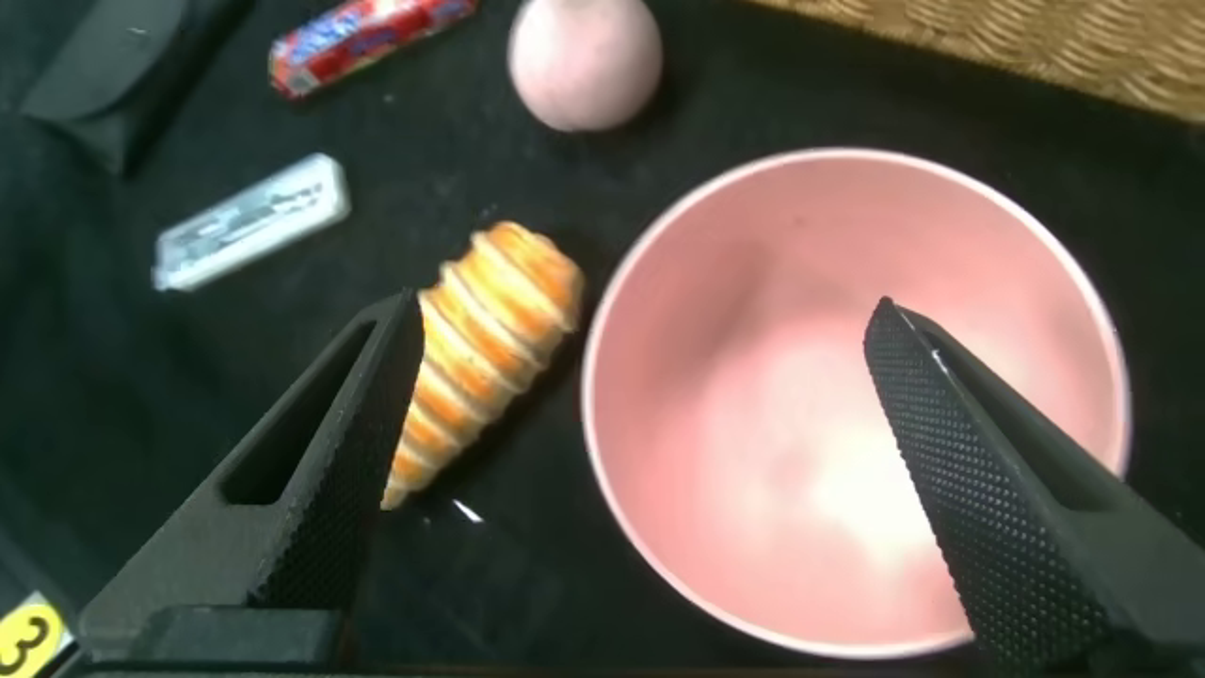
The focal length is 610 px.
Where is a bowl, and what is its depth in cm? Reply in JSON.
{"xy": [848, 377], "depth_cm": 24.2}
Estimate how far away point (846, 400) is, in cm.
24.1
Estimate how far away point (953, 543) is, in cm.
9.5
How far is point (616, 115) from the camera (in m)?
0.277
